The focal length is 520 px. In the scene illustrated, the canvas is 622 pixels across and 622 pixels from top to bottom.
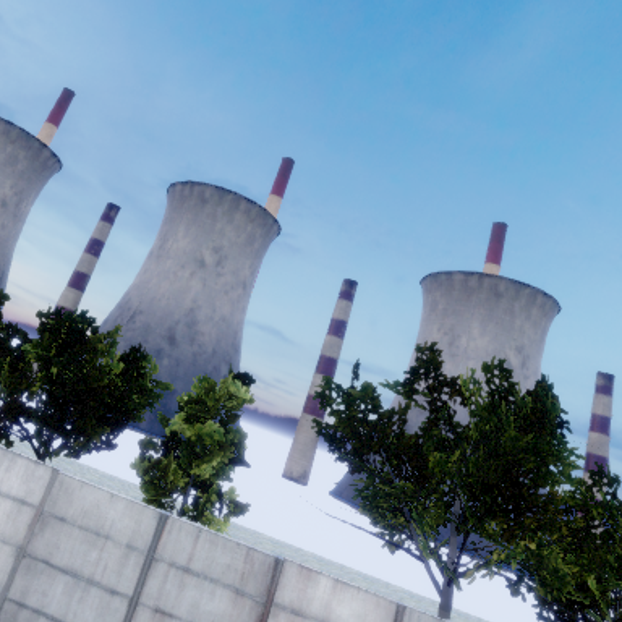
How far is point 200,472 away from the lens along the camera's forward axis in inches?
685

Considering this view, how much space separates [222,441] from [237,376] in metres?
2.33

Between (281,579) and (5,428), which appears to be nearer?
(281,579)

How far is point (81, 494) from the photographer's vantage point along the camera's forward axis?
12.7m

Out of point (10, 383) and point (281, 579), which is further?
point (10, 383)

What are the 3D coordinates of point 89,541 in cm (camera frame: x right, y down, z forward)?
(-532, 537, 1256)

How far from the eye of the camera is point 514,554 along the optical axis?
15.1 m

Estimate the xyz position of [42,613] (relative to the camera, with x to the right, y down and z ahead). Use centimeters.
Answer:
(-621, 680, 1222)

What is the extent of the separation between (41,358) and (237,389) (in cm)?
687

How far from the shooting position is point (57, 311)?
18.2 m

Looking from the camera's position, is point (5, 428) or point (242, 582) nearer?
point (242, 582)

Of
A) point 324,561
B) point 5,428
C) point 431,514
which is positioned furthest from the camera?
point 324,561

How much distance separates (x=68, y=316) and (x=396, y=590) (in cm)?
2908

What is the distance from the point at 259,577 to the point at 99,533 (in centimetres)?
389

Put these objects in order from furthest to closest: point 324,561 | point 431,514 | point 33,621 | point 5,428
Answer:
point 324,561
point 5,428
point 431,514
point 33,621

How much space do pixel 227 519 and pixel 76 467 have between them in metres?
21.9

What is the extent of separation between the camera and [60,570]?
12.4 m

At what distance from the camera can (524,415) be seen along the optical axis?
1798 centimetres

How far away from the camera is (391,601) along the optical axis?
13.4 m

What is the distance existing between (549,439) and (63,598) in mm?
14619

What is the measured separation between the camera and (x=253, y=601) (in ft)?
42.2

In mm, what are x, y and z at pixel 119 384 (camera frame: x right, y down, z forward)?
(-7207, 2662, 18962)

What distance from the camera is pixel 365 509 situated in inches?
698
